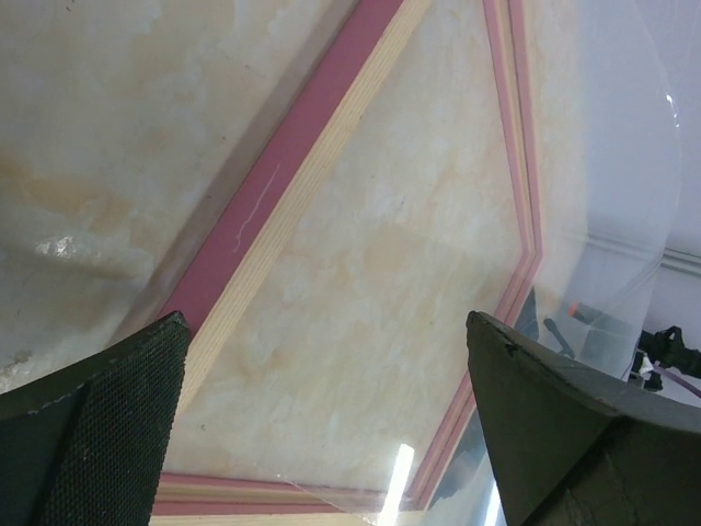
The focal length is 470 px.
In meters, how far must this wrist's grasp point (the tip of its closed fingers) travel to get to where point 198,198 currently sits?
0.062

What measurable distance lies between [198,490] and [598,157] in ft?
2.250

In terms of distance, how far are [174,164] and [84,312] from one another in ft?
0.174

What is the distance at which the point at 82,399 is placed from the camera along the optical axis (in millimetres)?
82

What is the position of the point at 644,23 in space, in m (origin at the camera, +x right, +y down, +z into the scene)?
(0.264, -0.215, 0.435)

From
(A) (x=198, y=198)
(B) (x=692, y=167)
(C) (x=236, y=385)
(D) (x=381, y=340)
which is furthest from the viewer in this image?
(B) (x=692, y=167)

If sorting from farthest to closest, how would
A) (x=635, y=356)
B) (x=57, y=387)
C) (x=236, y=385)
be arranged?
(x=635, y=356)
(x=236, y=385)
(x=57, y=387)

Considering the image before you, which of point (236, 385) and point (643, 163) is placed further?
point (643, 163)

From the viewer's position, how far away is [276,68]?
0.554 ft

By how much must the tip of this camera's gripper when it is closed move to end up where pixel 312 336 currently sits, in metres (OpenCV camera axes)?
(-0.013, 0.019, 0.098)

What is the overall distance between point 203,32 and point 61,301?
0.090 metres

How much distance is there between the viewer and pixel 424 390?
1.394 ft

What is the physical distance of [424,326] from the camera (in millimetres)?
373

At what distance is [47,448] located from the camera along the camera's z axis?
0.071 metres

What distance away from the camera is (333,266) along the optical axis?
0.792 ft

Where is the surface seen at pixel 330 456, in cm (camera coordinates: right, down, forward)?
(-1.4, 12.8, 31.1)

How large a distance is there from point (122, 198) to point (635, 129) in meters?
0.633

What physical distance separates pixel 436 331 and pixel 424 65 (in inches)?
8.80

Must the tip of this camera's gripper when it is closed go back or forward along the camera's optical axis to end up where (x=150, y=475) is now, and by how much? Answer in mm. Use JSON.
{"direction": "back", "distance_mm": 35}

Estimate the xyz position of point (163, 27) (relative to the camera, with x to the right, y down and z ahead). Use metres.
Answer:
(-0.053, -0.067, 0.131)

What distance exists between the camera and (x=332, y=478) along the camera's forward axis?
0.325 meters

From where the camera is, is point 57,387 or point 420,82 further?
point 420,82

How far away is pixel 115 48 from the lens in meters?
0.122

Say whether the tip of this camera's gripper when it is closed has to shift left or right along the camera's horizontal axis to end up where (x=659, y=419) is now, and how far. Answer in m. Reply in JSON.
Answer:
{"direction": "right", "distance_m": 0.051}

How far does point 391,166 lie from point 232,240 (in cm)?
12.0

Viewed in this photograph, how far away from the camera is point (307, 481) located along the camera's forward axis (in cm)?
29.5

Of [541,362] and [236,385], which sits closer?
[541,362]
